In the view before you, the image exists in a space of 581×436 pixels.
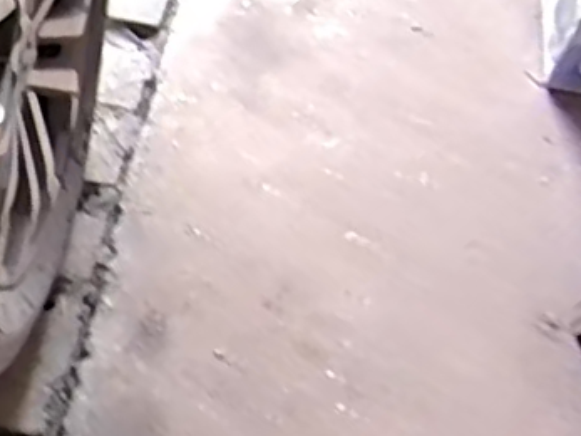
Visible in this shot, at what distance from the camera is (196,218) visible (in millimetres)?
1322

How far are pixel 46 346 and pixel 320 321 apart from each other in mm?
368

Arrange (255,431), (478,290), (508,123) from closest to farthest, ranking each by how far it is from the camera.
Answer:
1. (255,431)
2. (478,290)
3. (508,123)

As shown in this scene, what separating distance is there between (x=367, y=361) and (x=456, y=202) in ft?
0.942

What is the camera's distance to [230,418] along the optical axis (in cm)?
118.8

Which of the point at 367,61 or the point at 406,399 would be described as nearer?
the point at 406,399

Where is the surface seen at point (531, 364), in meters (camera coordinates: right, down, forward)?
(0.313, 0.190, 1.290)

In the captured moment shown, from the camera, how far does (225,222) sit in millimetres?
1318

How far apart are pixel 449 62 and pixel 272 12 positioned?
11.60 inches

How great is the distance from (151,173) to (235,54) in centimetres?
28.0

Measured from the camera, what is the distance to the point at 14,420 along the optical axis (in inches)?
47.30

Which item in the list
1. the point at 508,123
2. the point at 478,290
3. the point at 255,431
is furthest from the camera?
the point at 508,123

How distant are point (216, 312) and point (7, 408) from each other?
29.7 cm

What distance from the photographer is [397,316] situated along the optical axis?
50.62 inches

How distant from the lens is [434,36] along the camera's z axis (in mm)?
1537

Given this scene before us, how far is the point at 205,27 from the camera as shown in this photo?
1.501 m

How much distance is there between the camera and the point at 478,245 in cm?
135.8

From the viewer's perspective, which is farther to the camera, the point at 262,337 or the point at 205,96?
the point at 205,96

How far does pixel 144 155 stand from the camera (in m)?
1.369

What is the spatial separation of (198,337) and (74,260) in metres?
0.229

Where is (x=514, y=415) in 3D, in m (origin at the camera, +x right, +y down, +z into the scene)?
(0.282, 0.249, 1.257)

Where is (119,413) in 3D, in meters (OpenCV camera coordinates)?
(-0.212, 0.240, 1.166)

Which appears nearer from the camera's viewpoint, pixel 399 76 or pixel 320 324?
pixel 320 324
